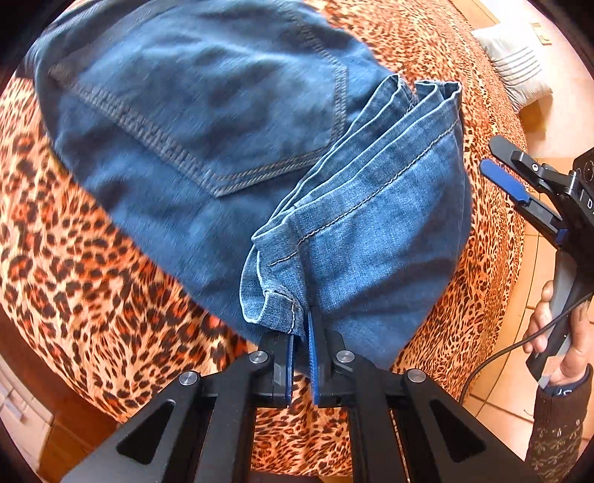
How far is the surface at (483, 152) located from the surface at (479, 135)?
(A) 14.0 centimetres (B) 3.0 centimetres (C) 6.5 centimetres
(B) 3.0 centimetres
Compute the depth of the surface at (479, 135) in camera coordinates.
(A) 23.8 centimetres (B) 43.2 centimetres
(A) 23.8 centimetres
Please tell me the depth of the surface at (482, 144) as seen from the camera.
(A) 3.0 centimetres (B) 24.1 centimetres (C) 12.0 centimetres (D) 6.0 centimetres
(B) 24.1 centimetres
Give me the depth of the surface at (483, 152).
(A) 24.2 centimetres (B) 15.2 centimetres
(A) 24.2 centimetres
